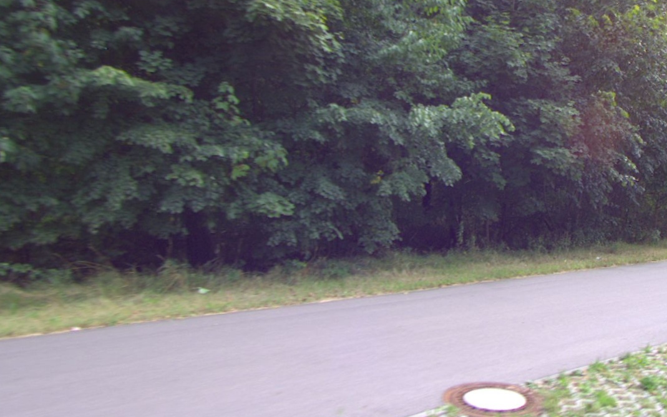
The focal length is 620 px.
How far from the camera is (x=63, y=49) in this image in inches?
349

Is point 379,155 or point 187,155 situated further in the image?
point 379,155

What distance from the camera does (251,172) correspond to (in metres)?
10.0

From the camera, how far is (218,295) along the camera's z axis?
8.37m

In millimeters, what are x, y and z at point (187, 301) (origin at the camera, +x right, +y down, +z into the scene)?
(-1716, 1076, 7815)

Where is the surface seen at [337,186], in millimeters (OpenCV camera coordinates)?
(86, -352, 10289)

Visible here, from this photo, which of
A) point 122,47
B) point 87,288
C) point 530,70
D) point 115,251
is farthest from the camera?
point 530,70

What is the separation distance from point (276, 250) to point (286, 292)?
181 centimetres

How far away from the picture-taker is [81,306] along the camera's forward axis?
7.62m

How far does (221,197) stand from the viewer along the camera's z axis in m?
9.71

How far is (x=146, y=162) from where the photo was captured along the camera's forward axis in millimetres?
9311

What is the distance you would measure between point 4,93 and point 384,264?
5965mm

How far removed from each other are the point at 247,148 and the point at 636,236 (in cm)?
1163

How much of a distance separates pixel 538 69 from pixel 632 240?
6.96 metres

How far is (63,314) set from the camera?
723 cm

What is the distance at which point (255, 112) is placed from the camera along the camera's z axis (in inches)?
500

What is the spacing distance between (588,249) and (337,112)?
734cm

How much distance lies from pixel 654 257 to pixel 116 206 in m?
10.9

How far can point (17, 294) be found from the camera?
26.9ft

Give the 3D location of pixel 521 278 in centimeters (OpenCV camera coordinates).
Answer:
(311, 112, 992)

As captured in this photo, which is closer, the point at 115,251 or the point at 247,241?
the point at 115,251

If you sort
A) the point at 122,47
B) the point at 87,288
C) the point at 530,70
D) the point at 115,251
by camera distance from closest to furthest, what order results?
the point at 87,288 < the point at 115,251 < the point at 122,47 < the point at 530,70

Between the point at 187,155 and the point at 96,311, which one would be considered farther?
the point at 187,155
